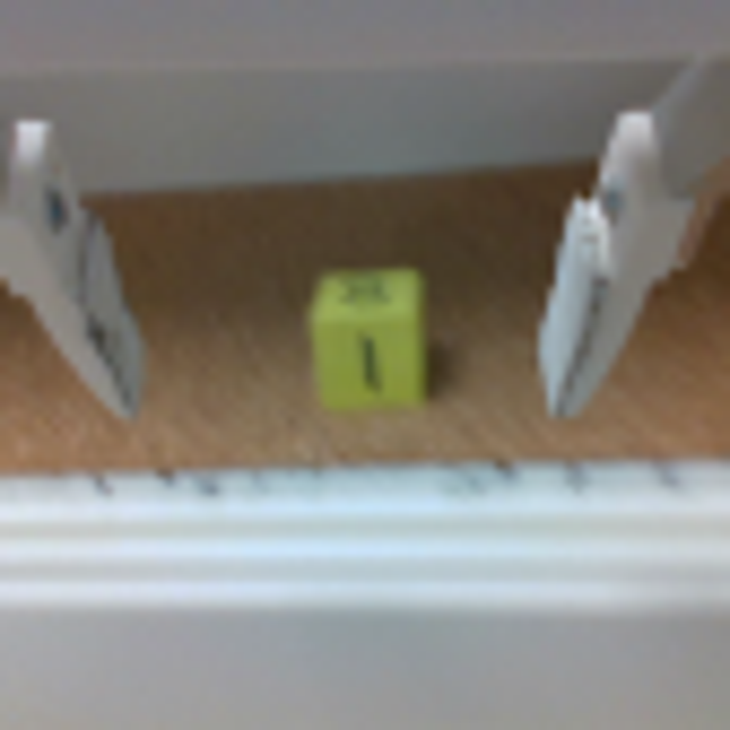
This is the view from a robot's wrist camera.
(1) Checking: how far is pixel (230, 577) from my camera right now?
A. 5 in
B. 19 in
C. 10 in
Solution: C
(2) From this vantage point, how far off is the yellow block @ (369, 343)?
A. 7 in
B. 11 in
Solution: B
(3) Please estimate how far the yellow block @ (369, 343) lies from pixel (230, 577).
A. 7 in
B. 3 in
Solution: B
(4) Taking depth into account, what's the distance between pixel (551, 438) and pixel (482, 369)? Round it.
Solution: 2 in
